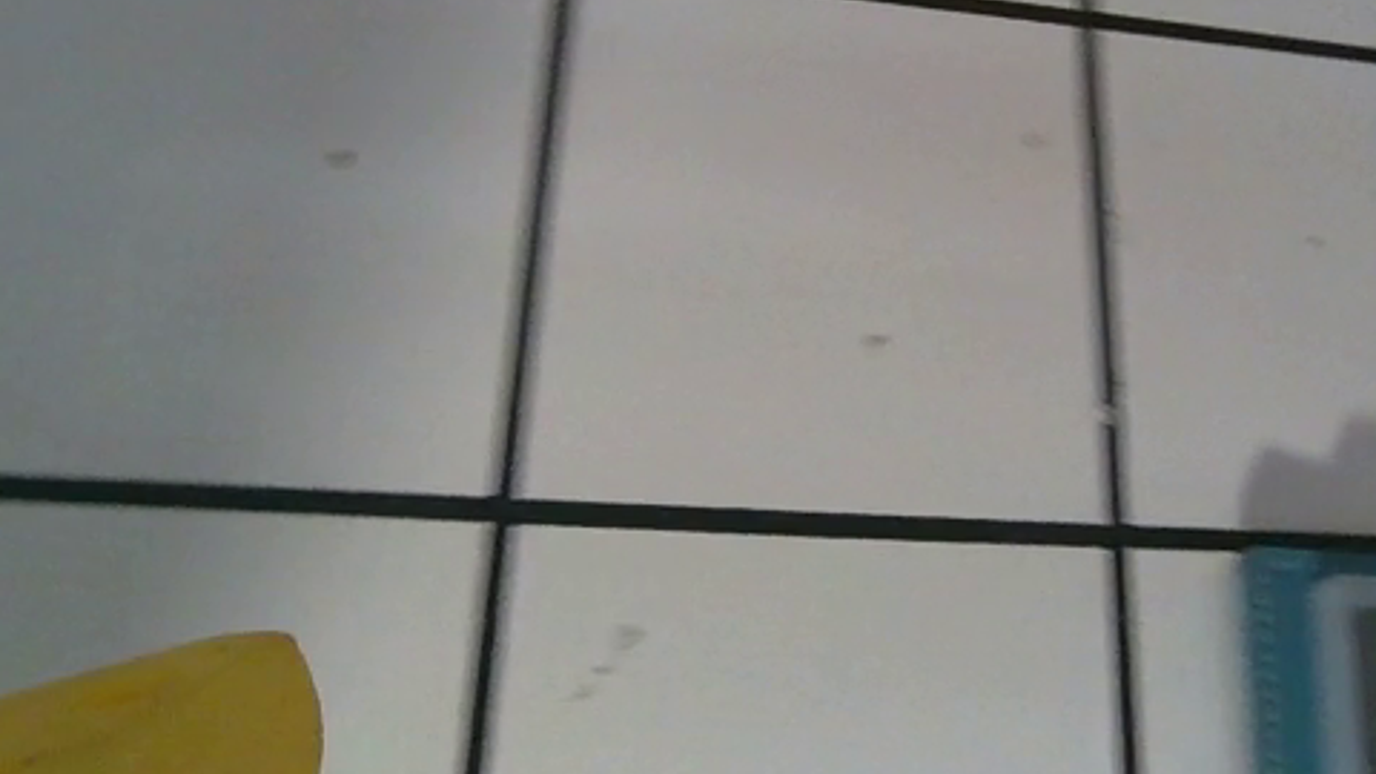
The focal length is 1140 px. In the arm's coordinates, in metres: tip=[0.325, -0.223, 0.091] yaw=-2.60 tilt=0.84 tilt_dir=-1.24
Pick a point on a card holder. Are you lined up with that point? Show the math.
Card holder: at (1294, 763)
Going straight down, the gripper lands at: (747, 700)
Gap right in the image ~ 0.088 m
Gap up in the image ~ -0.010 m
Image right, in the arm's axes = (cos(yaw), sin(yaw)) = (cos(-2.60), sin(-2.60)) = (-0.857, -0.516)
Image up, in the arm's axes = (-sin(yaw), cos(yaw)) = (0.516, -0.857)
Move = gap right * image right + gap up * image up = 0.088 * (-0.857, -0.516) + (-0.010) * (0.516, -0.857) = (-0.081, -0.037) m
Goal = tip + move = (0.325, -0.223) + (-0.081, -0.037) = (0.244, -0.260) m
Length of the move = sqrt((-0.081)**2 + (-0.037)**2) = 0.089 m
Lined up (within 0.02 m)? 0.089 >= 0.02, so no
